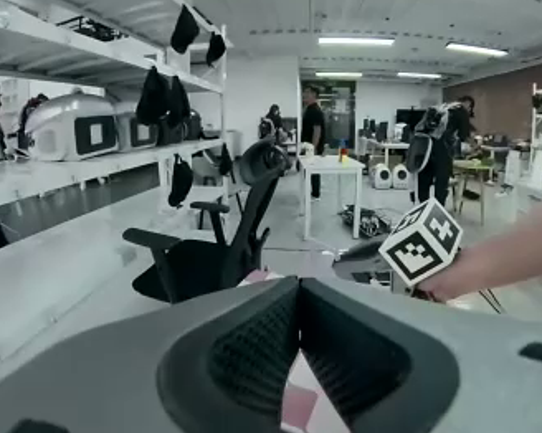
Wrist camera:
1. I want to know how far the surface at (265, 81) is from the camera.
Roughly 4.583 m
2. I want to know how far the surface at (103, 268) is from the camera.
Roughly 0.867 m
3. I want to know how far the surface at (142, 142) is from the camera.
Roughly 1.186 m
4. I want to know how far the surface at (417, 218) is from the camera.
Roughly 0.276 m
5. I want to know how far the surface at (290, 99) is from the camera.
Roughly 4.587 m
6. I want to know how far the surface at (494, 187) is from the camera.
Roughly 3.456 m
